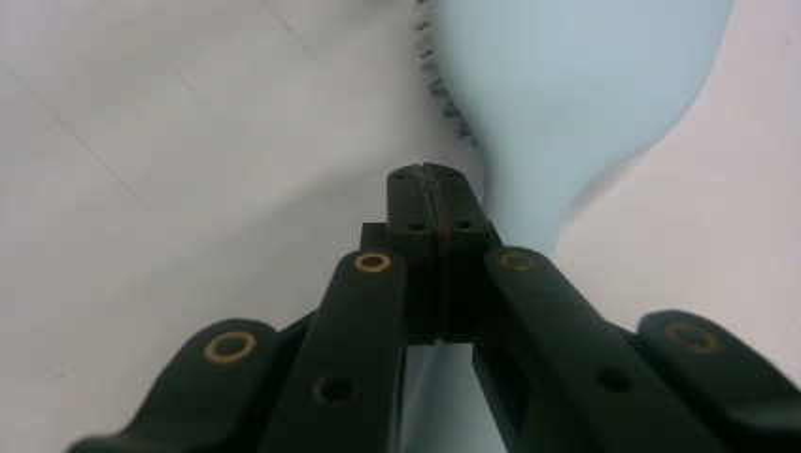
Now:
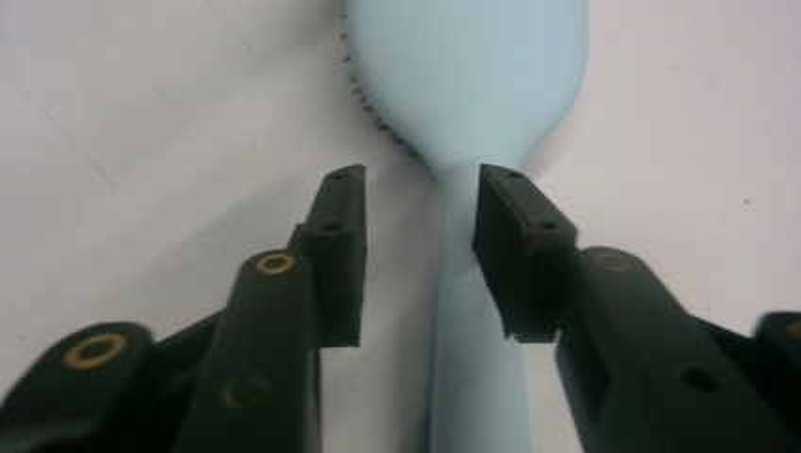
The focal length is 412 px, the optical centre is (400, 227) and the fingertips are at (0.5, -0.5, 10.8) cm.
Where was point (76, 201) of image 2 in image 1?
[101, 220]
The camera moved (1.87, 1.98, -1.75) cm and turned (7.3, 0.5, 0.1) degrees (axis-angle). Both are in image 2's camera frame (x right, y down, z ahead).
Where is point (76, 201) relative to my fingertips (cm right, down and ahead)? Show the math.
In image 1: (101, 220)
Lens distortion: small
Without the rotation = (101, 220) rotated by (-7.3, -0.5, -0.1) degrees = (94, 273)
Disparity in y = 273 − 201 = 72 px
Pixels from centre = 273 − 227 = 46 px
Depth = (focal length × move down − pixels from centre × move ahead) ÷ disparity = (412 × 1.98 − 46 × (-1.75)) ÷ 72 = (815.76 − (-80.5)) ÷ 72 = 896.26 ÷ 72 = 12.4 cm
Right of the camera = (x − centre x) × depth ÷ focal length = (76 − 400) × 12.4 ÷ 412 = -9.8 cm
Down from the camera = (y − centre y) × depth ÷ focal length = (201 − 227) × 12.4 ÷ 412 = -0.8 cm
Offset = (right, down, depth) − fingertips = (-9.8, -0.8, 12.4) − (0.5, -0.5, 10.8) = (-10.3, -0.3, 1.6) cm
Is that point where the fingertips would close? no
